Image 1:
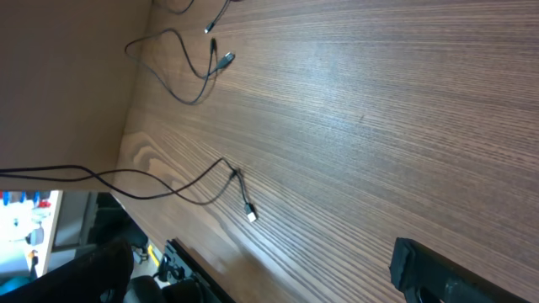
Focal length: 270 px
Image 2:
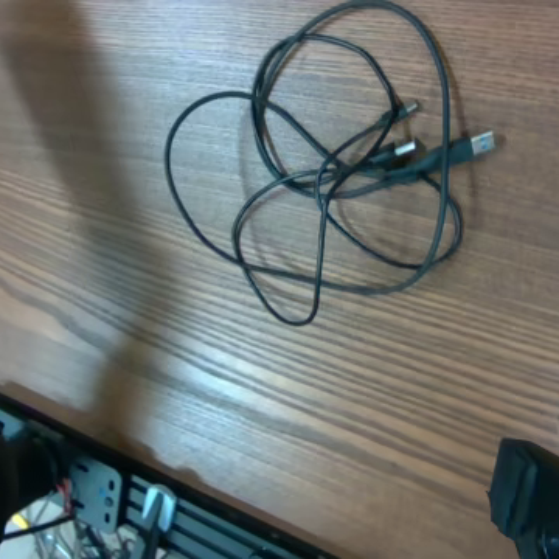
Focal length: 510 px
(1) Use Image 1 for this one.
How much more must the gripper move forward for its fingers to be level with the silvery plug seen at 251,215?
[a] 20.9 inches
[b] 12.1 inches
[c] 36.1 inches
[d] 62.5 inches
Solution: b
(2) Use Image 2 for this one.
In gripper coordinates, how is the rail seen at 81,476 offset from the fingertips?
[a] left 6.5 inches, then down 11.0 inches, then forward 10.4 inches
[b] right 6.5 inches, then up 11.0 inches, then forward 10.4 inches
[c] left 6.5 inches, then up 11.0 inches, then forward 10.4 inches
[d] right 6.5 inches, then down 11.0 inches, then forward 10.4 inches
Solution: a
